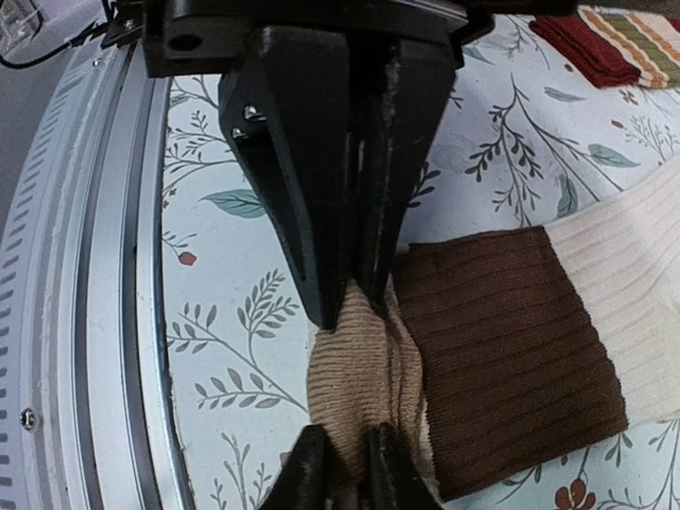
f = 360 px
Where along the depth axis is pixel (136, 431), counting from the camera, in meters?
around 0.108 m
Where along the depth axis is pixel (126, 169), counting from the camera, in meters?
around 0.168 m
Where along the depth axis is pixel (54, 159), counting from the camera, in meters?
around 0.184 m
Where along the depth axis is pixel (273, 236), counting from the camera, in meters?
around 0.138 m
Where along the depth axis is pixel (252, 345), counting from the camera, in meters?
around 0.119 m
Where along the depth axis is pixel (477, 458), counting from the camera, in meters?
around 0.088 m
